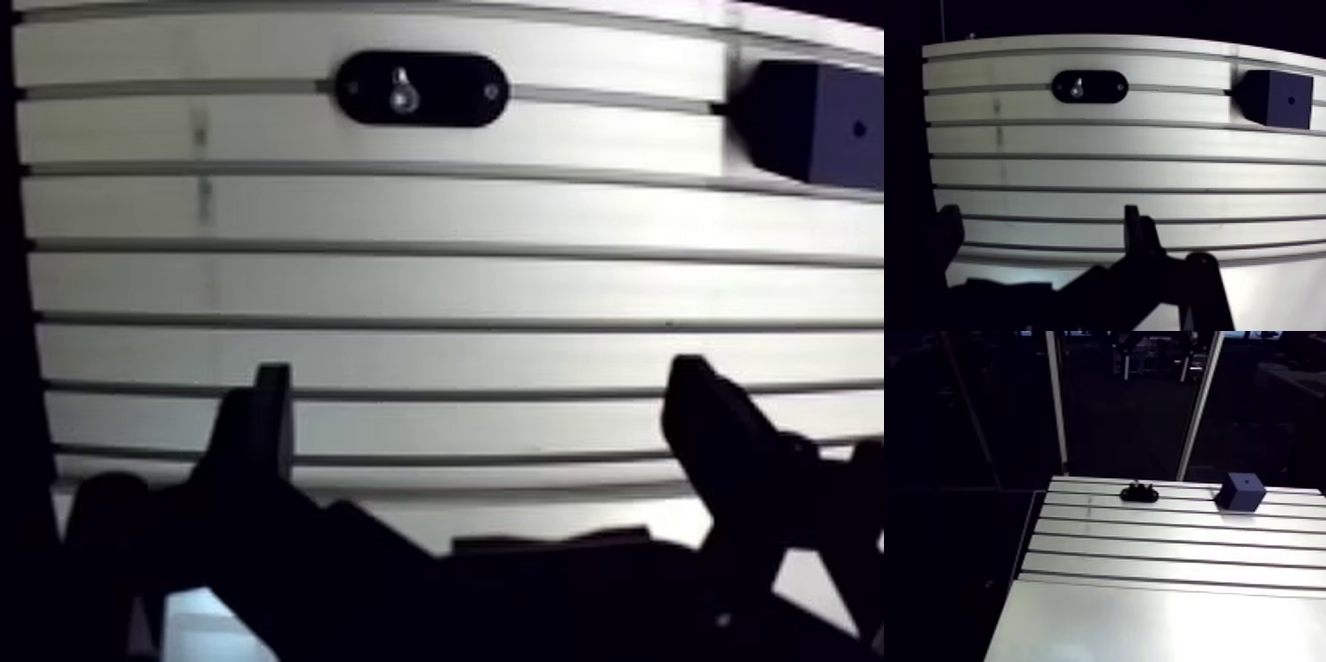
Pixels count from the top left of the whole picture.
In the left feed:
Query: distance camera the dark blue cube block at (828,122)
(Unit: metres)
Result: 0.392 metres
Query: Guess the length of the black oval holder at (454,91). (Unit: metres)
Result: 0.108 metres
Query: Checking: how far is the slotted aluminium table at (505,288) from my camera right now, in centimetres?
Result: 49.6 centimetres
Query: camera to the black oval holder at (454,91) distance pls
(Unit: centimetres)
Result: 44.8 centimetres
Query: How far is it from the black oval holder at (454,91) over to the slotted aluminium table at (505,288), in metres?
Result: 0.131 metres
